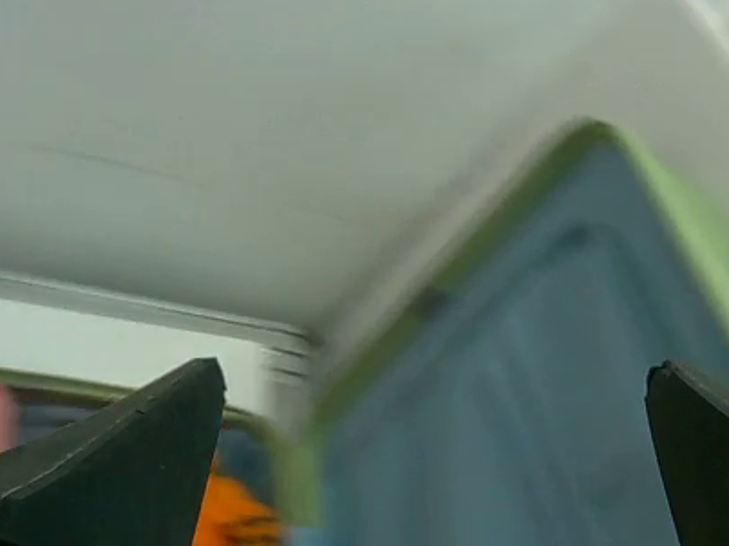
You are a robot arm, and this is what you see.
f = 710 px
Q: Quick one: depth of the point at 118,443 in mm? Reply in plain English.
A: 104 mm.
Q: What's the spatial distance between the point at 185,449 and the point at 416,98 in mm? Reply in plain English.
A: Looks like 598 mm.
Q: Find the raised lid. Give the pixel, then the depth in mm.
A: 541,456, 418 mm
